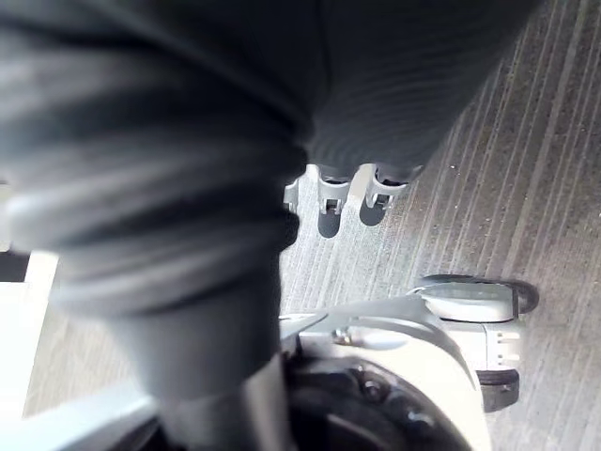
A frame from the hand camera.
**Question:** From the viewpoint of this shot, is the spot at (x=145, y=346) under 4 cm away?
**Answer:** No.

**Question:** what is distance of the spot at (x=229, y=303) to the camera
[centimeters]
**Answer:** 6 cm.

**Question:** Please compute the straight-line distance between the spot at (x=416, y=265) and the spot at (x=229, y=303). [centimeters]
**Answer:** 50 cm.

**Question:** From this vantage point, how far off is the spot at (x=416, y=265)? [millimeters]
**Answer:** 501 mm.

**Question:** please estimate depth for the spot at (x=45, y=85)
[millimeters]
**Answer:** 47 mm.

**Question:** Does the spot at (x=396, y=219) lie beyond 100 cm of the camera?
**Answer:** No.

